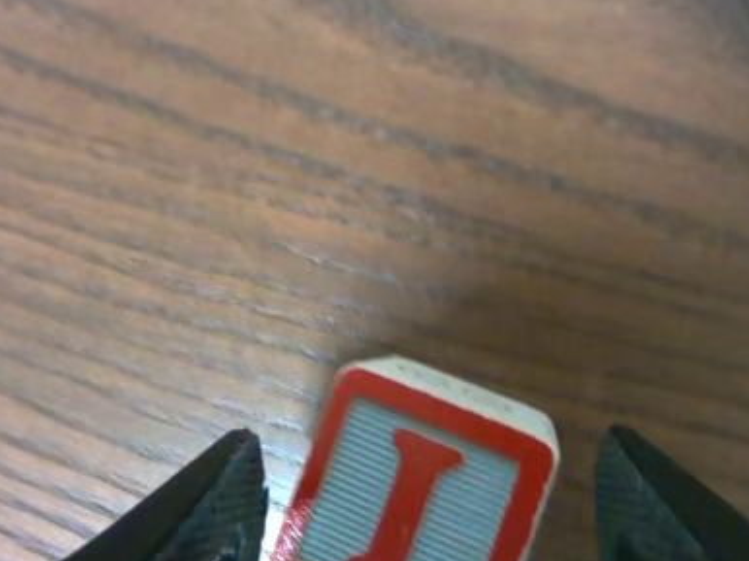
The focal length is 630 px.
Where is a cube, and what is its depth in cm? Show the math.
Location: (412, 519)
Edges: (308, 460), (530, 540)
Span in pixels = √((530 − 308)² + (540 − 460)²) = 236 px
Physical span ≈ 2.9 cm
Distance = focal length × physical span ÷ span in pixels = 630 × 2.9 ÷ 236 = 7.7 cm
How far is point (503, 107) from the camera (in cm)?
11.5
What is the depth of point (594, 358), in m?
0.11
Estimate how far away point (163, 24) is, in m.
0.13
